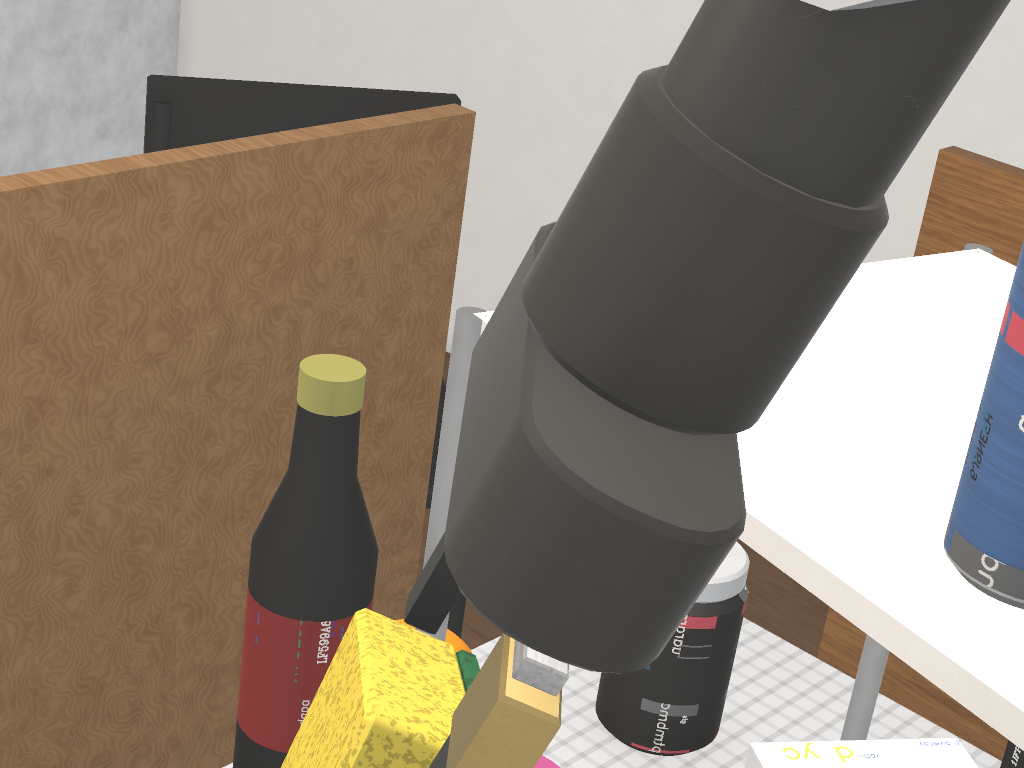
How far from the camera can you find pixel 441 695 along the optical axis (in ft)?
1.44

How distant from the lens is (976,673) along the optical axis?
0.48 m

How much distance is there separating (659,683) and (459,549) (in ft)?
1.98

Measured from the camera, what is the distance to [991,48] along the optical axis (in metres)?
2.99

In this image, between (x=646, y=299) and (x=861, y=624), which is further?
(x=861, y=624)

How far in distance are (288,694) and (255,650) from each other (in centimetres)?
2.6

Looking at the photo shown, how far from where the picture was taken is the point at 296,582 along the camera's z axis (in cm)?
82.0

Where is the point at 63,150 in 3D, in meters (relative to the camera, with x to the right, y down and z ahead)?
(-0.929, -0.484, 3.709)

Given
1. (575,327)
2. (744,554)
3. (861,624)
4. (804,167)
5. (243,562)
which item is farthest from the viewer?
(243,562)

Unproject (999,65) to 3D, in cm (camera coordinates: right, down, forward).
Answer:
(81.6, -53.3, 299.6)

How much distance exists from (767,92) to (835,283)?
44mm

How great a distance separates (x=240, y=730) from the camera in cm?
87.3

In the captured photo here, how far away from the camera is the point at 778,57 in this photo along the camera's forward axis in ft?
1.09

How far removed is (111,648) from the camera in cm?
112.0

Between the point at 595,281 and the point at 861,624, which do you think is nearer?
the point at 595,281

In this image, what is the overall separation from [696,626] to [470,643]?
1.88m

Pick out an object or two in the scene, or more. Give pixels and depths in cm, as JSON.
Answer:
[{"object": "bottle", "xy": [305, 564], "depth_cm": 81.8}]

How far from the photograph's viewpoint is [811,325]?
364 millimetres
